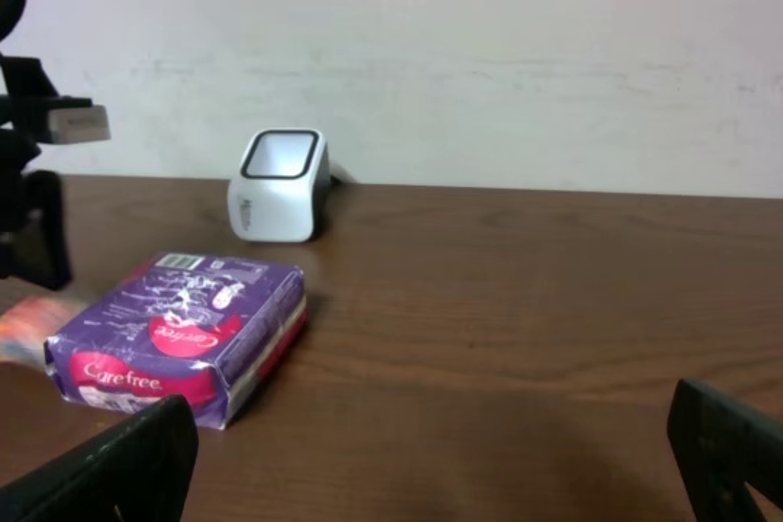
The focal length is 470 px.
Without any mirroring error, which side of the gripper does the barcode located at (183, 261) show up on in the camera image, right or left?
left

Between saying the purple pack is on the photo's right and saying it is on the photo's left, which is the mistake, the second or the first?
the first

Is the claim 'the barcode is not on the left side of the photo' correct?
no

